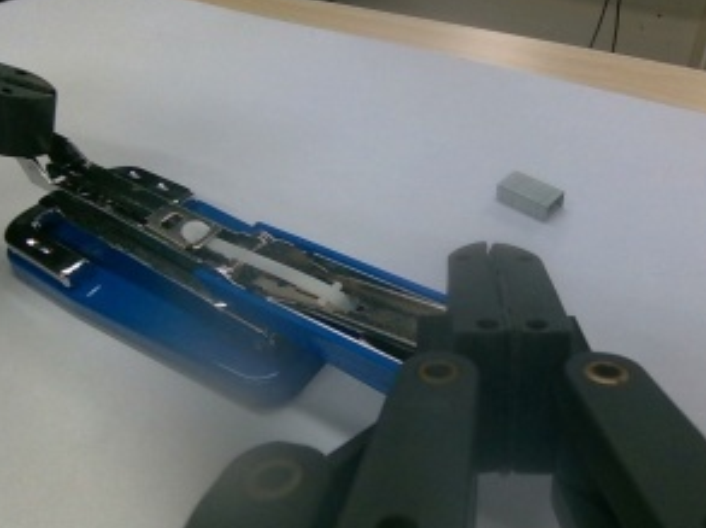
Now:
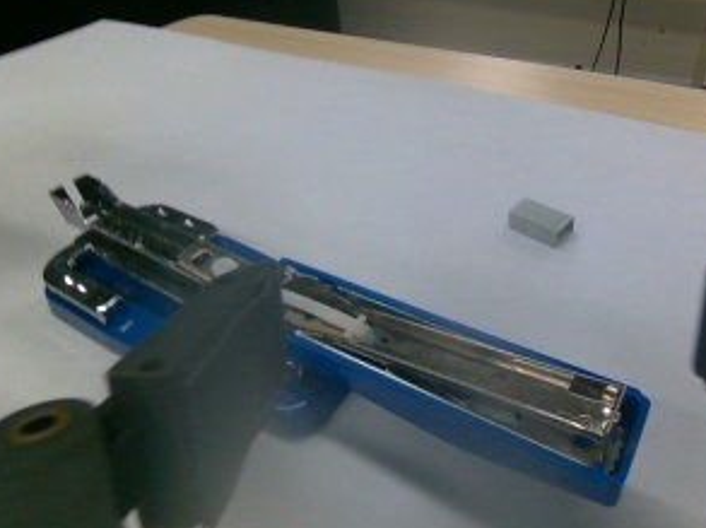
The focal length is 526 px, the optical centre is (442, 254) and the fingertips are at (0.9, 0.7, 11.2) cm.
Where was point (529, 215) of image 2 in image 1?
[518, 189]
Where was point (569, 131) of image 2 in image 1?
[563, 104]
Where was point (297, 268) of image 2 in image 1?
[272, 233]
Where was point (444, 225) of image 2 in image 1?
[430, 196]
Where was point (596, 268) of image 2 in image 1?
[585, 244]
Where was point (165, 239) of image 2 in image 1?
[135, 202]
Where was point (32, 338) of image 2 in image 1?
out of view
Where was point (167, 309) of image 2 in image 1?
[135, 274]
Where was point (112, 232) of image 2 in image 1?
[79, 194]
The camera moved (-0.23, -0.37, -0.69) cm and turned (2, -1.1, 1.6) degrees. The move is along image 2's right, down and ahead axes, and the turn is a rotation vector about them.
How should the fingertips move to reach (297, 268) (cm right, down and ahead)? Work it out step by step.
Same point in image 1: (272, 233)
Lens distortion: small
With the camera's turn undone = (272, 233) rotated by (-2, 1.1, -1.6) degrees = (283, 256)
Parallax in x = 283 − 297 = -14 px
Pixels from centre = 283 − 442 = -159 px
Depth = (focal length × move right − pixels from centre × move ahead) ÷ parallax = (526 × (-0.23) − (-159) × (-0.69)) ÷ (-14) = (-120.98 − 109.71) ÷ (-14) = -230.69 ÷ (-14) = 16.5 cm
Right of the camera = (x − centre x) × depth ÷ focal length = (297 − 442) × 16.5 ÷ 526 = -4.5 cm
Down from the camera = (y − centre y) × depth ÷ focal length = (268 − 254) × 16.5 ÷ 526 = 0.4 cm
Offset = (right, down, depth) − fingertips = (-4.5, 0.4, 16.5) − (0.9, 0.7, 11.2) = (-5.4, -0.3, 5.3) cm
Between the fingers? no
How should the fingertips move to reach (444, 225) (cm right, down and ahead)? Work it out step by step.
Same point in image 1: (430, 196)
Lens distortion: small
With the camera's turn undone = (430, 196) rotated by (-2, 1.1, -1.6) degrees = (439, 215)
Parallax in y = 215 − 225 = -10 px
Pixels from centre = 215 − 254 = -39 px
Depth = (focal length × move down − pixels from centre × move ahead) ÷ parallax = (526 × (-0.37) − (-39) × (-0.69)) ÷ (-10) = (-194.62 − 26.91) ÷ (-10) = -221.53 ÷ (-10) = 22.2 cm
Right of the camera = (x − centre x) × depth ÷ focal length = (444 − 442) × 22.2 ÷ 526 = 0.1 cm
Down from the camera = (y − centre y) × depth ÷ focal length = (225 − 254) × 22.2 ÷ 526 = -1.2 cm
Offset = (right, down, depth) − fingertips = (0.1, -1.2, 22.2) − (0.9, 0.7, 11.2) = (-0.8, -1.9, 11.0) cm
Between the fingers? no
